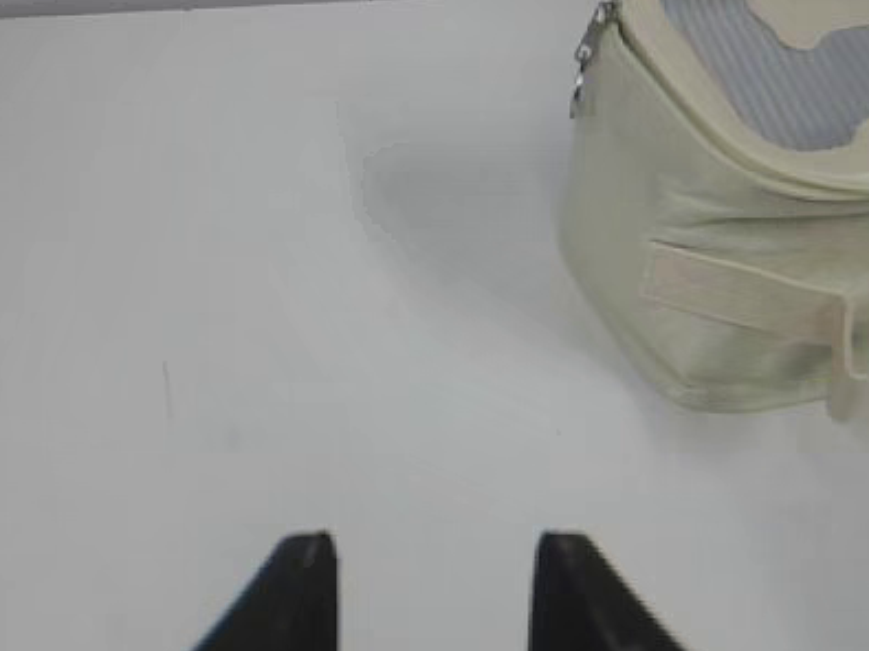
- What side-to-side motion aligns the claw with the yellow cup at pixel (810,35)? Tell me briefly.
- The camera can't see the yellow cup from here.
- Tell me how far the end effector's fingertips are from the bag at pixel (806,240). Tell me briefly.
- Around 32.8 centimeters, I'd say.
